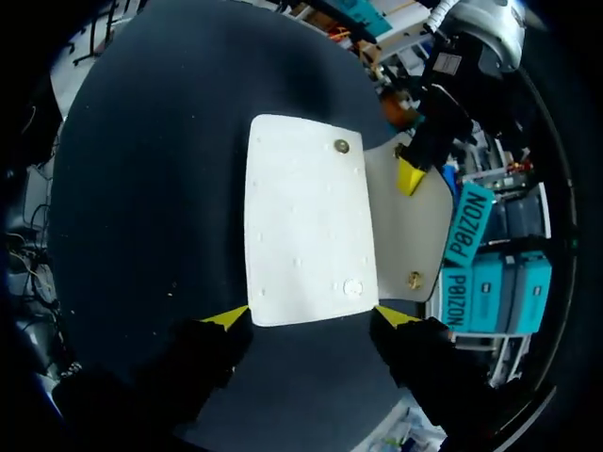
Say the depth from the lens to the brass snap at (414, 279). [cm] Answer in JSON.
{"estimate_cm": 18.2}
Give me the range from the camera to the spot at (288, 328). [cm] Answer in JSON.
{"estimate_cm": 23.1}
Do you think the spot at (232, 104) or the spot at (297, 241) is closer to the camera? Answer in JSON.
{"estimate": "spot at (297, 241)"}
